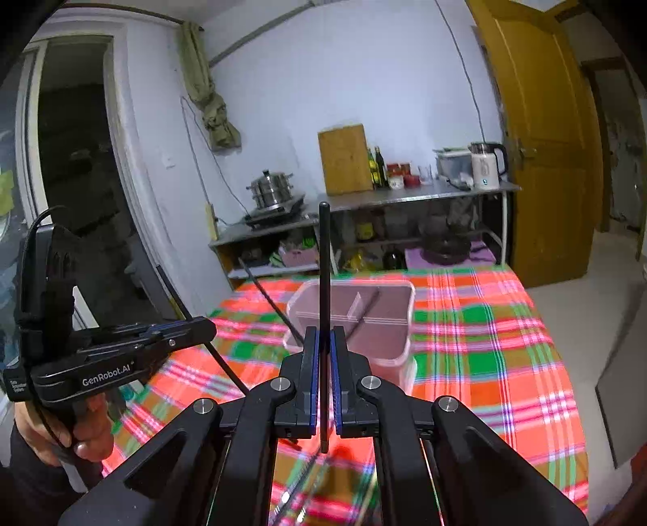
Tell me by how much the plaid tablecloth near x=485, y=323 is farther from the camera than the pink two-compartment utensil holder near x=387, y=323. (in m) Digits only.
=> 0.08
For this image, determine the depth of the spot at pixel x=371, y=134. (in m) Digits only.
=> 1.40
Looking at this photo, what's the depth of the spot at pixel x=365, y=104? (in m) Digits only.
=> 1.31
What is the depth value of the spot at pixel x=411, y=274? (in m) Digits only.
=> 0.56
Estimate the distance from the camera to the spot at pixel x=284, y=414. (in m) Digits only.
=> 0.07
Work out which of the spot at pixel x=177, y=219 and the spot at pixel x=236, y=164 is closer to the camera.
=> spot at pixel x=177, y=219
